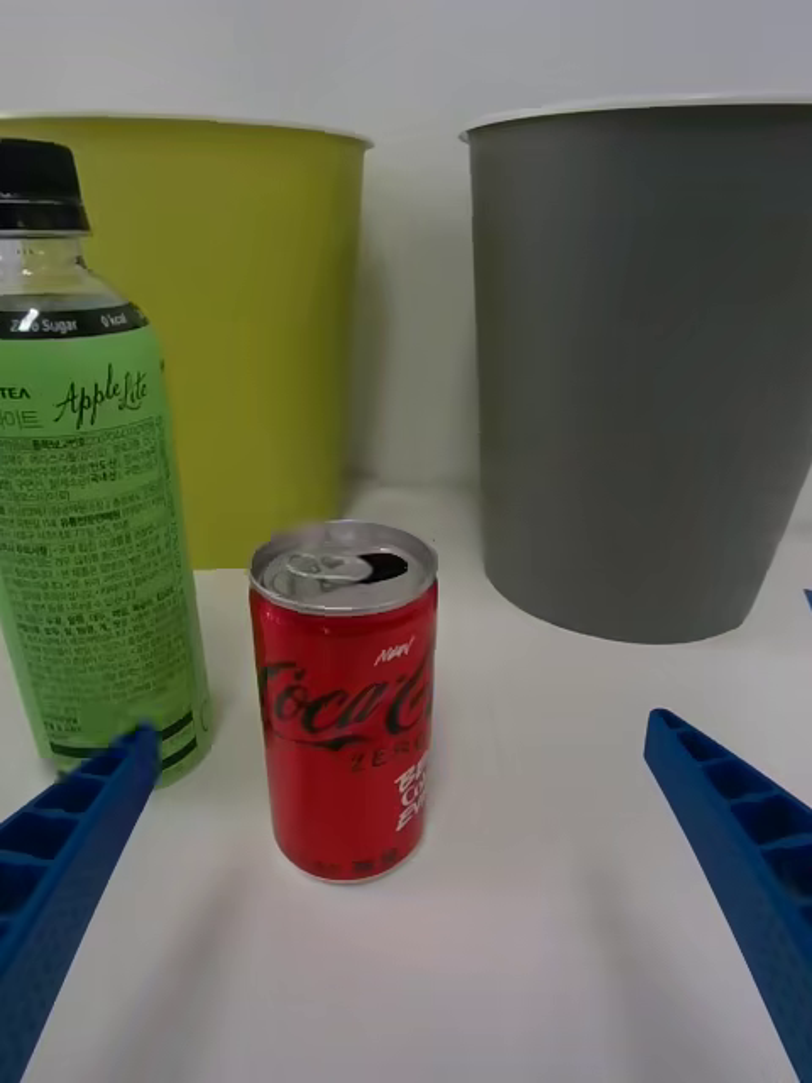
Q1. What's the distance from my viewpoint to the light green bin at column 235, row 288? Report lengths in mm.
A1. 328 mm

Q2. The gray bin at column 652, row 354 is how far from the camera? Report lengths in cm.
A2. 27.0 cm

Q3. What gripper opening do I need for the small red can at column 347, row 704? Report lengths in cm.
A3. 4.9 cm

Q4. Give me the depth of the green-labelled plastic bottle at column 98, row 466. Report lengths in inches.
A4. 7.4 in

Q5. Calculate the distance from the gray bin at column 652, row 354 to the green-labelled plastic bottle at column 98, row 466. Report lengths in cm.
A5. 21.3 cm

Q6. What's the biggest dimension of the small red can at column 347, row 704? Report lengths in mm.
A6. 113 mm

